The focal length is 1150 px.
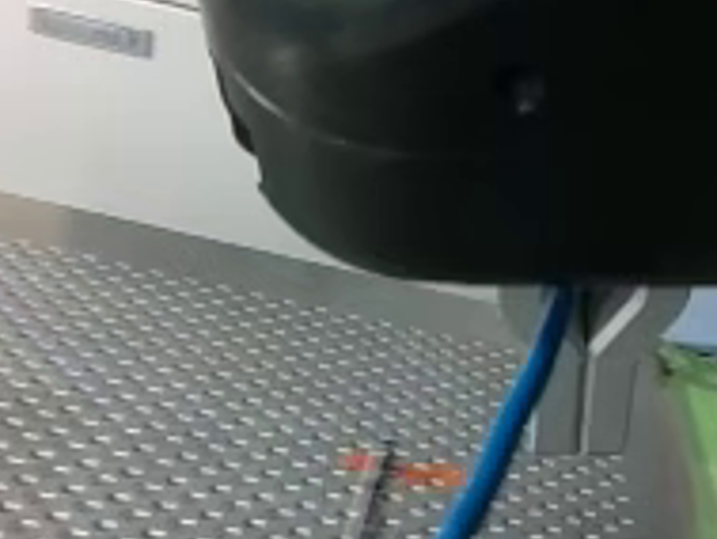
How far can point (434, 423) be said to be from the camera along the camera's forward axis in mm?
624

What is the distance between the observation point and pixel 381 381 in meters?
0.66

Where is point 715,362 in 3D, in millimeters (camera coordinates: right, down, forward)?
(243, 63, 766)

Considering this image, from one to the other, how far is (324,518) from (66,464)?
11.7cm

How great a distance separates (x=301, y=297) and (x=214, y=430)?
0.534 feet

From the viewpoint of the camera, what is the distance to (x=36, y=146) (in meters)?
1.26

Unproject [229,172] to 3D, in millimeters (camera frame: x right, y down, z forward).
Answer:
(-134, -101, 1256)

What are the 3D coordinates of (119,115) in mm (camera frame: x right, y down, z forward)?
(-241, -155, 1237)

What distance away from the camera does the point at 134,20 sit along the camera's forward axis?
1.19 meters

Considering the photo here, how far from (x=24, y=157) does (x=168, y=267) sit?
59.1 cm

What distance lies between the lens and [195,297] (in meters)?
0.70

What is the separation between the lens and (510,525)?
1.810ft

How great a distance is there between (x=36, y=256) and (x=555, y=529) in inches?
13.87

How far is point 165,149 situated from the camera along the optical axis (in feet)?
4.10

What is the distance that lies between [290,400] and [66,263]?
17.8cm

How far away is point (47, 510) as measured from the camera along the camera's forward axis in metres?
0.50

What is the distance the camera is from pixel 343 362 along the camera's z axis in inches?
26.18
